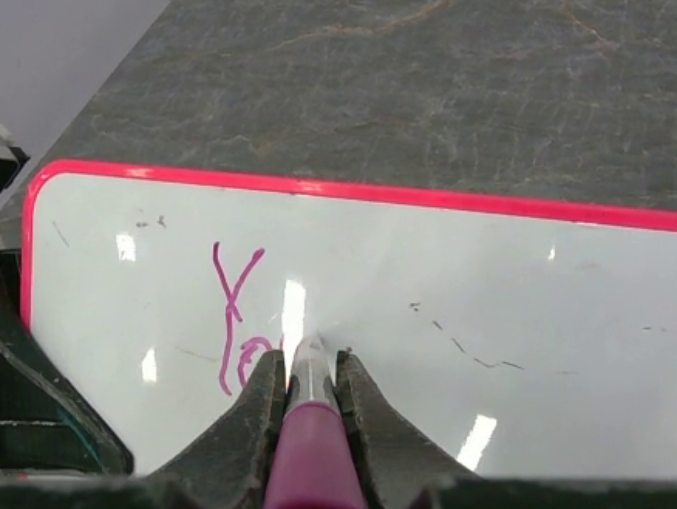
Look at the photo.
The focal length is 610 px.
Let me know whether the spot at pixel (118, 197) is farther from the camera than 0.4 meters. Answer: no
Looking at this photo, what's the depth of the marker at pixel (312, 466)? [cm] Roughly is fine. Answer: 8 centimeters
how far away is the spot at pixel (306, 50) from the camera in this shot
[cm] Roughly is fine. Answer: 59 centimeters
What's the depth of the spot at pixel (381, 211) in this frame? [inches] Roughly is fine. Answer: 8 inches
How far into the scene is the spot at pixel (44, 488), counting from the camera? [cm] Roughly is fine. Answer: 3 centimeters
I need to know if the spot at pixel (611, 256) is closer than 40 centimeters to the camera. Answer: yes
